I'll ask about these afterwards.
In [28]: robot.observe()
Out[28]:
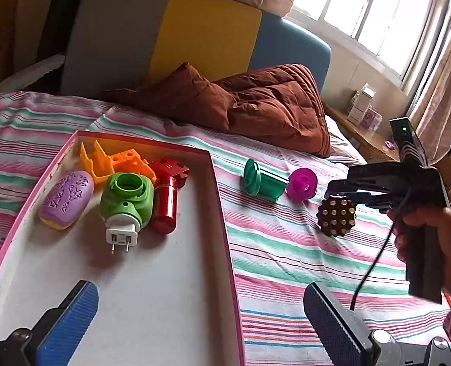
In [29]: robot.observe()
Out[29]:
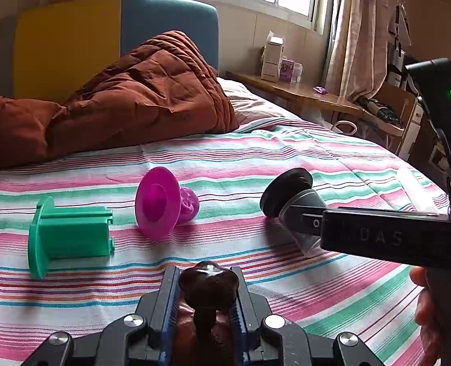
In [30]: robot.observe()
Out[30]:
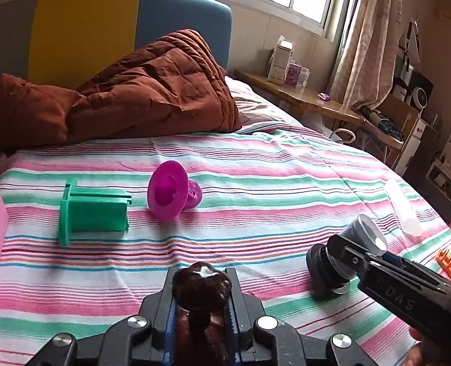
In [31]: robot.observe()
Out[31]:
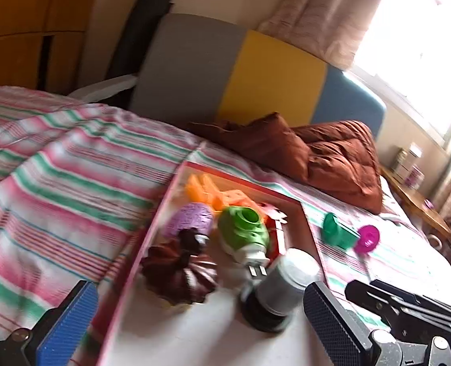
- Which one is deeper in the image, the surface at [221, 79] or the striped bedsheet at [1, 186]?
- the surface at [221, 79]
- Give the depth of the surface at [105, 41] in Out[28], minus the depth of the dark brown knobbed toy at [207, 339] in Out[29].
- 27.9 inches
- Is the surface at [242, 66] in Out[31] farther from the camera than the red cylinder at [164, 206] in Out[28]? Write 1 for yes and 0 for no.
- 1
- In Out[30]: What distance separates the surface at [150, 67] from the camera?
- 17.6 inches
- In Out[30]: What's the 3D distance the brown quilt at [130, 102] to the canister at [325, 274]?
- 12.9 inches
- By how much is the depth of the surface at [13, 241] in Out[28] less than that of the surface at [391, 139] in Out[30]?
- 50.8 inches
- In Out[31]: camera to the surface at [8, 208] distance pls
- 7.6 inches
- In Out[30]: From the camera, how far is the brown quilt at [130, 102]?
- 12.8 inches
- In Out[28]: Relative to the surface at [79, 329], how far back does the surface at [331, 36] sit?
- 44.2 inches
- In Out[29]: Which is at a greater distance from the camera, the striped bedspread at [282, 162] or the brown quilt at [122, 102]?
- the striped bedspread
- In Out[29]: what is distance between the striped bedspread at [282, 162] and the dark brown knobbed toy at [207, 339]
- 12.0 inches
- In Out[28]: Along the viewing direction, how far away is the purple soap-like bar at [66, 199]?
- 7.7 inches
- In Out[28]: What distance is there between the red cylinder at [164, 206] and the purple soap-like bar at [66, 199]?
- 3.8 inches
